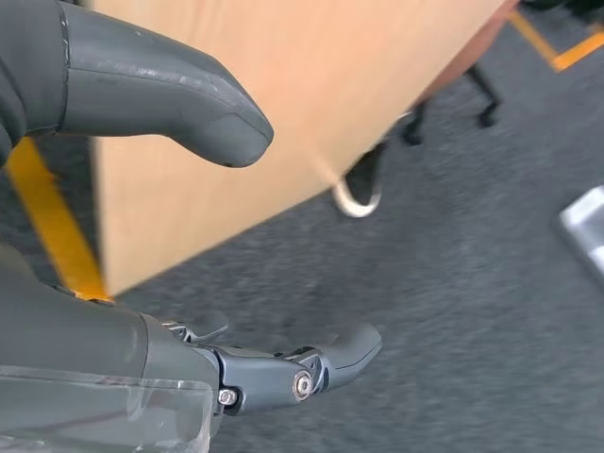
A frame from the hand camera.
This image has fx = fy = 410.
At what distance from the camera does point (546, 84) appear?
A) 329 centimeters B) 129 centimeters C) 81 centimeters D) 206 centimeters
D) 206 centimeters
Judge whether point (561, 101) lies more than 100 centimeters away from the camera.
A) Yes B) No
A) Yes
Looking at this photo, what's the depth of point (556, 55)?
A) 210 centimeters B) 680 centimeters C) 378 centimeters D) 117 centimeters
A) 210 centimeters
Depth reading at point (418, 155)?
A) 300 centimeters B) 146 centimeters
B) 146 centimeters
